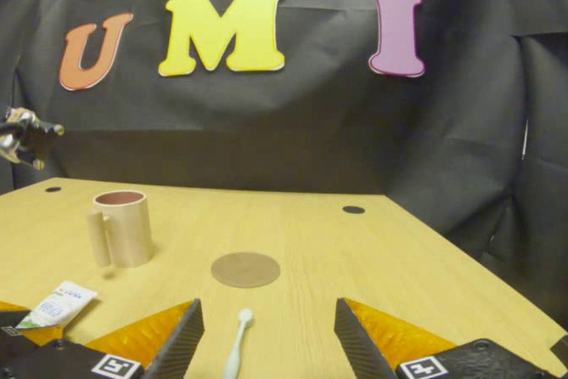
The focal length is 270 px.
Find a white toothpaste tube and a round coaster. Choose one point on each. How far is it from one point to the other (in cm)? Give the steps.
White toothpaste tube: pixel (64, 302), depth ≈ 18.5 cm
Round coaster: pixel (246, 270), depth ≈ 32.0 cm
Gap across the image ≈ 17.7 cm
Depth gap = 32.0 - 18.5 = 13.5 cm
Straight-line distance = sqrt(gap across the image^2 + depth gap^2) = sqrt(17.7^2 + 13.5^2) = 22.3 cm
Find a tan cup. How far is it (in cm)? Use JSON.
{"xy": [118, 215], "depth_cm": 27.7}
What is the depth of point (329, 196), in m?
0.690
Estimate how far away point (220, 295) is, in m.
0.264
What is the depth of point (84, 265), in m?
0.277
